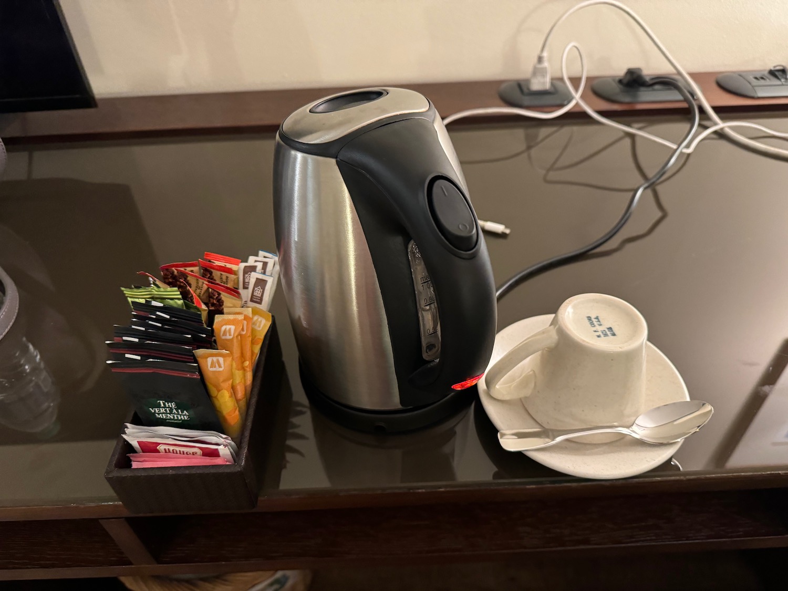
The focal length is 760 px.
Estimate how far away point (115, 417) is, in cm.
53.1
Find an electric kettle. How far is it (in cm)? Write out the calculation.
Position in the image: (380, 261)
Endpoints: (354, 91), (411, 428)
Size in pixels = sqrt((411 - 354)^2 + (428 - 91)^2) = 342 px
Physical size: about 20.0 cm
Distance from the camera = focal length * physical size / size in pixels = 760 * 20.0 / 342 = 44.4 cm
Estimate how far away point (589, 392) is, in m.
0.475
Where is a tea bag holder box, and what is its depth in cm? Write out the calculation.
Position in the image: (209, 477)
Endpoints: (132, 512), (283, 365)
Size in pixels = sqrt((283 - 132)^2 + (512 - 365)^2) = 211 px
Physical size: about 12.9 cm
Distance from the camera = focal length * physical size / size in pixels = 760 * 12.9 / 211 = 46.5 cm
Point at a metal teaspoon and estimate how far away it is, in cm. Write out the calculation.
Position in the image: (641, 428)
Endpoints: (499, 441), (711, 416)
Size in pixels = sqrt((711 - 499)^2 + (441 - 416)^2) = 213 px
Physical size: about 13.6 cm
Distance from the camera = focal length * physical size / size in pixels = 760 * 13.6 / 213 = 48.5 cm
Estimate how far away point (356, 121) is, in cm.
42.4
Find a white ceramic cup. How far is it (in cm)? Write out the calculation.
Position in the image: (579, 367)
Endpoints: (494, 397), (647, 334)
Size in pixels = sqrt((647 - 494)^2 + (397 - 334)^2) = 165 px
Physical size: about 10.4 cm
Distance from the camera = focal length * physical size / size in pixels = 760 * 10.4 / 165 = 47.9 cm
